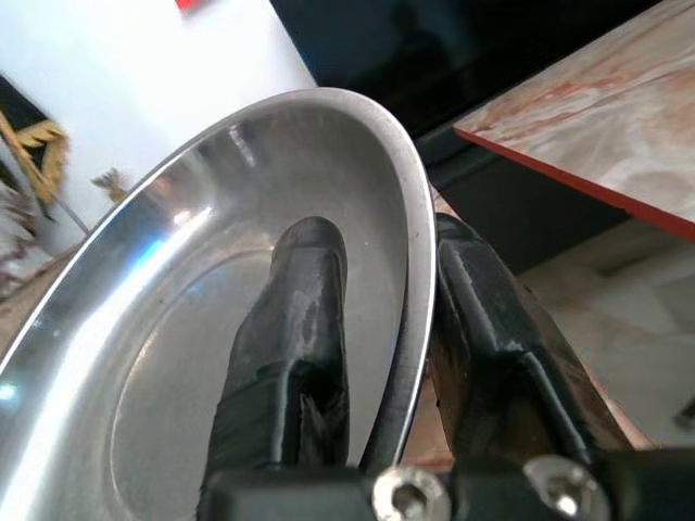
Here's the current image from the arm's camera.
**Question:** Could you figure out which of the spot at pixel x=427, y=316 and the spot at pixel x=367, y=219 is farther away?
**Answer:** the spot at pixel x=367, y=219

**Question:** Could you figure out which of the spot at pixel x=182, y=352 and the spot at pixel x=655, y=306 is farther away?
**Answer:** the spot at pixel x=655, y=306

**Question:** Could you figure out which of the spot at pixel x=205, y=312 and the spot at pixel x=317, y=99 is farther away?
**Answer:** the spot at pixel x=205, y=312

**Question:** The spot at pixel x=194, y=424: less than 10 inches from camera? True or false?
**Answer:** true

